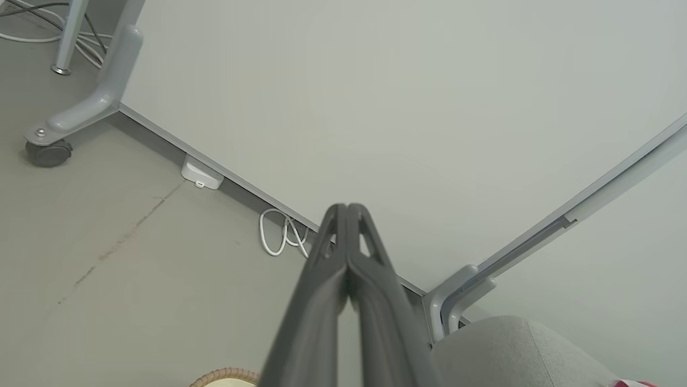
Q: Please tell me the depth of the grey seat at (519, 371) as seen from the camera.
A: Around 54.3 cm.
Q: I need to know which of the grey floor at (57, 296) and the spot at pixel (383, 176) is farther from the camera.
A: The spot at pixel (383, 176).
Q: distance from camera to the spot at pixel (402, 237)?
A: Around 86.1 cm.
